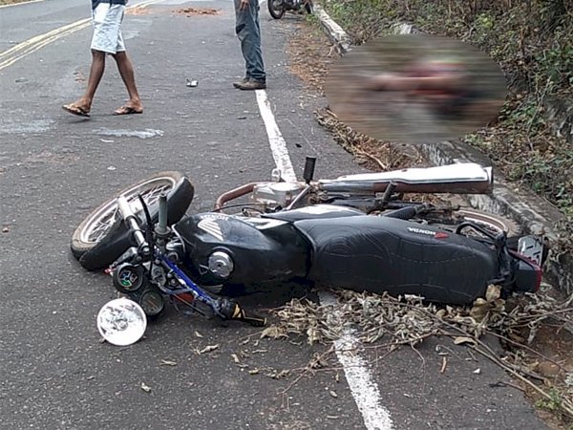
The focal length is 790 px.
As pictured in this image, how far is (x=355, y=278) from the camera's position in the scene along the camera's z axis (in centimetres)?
396

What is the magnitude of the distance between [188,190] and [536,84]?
12.1 feet

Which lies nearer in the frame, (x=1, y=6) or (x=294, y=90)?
(x=294, y=90)

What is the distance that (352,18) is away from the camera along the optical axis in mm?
13328

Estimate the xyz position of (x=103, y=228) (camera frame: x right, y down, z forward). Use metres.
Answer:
(-1.14, 0.09, 4.89)

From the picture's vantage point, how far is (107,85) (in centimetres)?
982

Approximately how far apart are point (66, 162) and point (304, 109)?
302 cm

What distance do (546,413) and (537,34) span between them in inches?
199

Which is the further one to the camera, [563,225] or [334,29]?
[334,29]

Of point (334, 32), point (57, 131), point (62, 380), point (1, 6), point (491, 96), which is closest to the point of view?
point (491, 96)

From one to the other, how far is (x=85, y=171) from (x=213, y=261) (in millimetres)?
2873

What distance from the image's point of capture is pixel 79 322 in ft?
12.8

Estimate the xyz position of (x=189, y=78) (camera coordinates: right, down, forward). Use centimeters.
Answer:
(-131, -184, 1063)

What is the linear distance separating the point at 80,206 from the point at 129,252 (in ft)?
6.12

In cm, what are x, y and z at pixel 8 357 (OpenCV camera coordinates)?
(-126, 65, 357)

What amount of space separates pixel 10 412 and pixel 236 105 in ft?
20.0

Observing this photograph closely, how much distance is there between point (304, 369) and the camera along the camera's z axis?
3.50 meters

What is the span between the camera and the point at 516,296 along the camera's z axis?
162 inches

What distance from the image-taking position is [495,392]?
335 cm

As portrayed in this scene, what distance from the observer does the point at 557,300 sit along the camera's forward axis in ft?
13.8

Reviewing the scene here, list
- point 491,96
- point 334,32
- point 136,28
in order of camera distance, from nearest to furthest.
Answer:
point 491,96 → point 334,32 → point 136,28

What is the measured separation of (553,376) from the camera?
3.58 m

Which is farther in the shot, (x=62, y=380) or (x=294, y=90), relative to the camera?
(x=294, y=90)
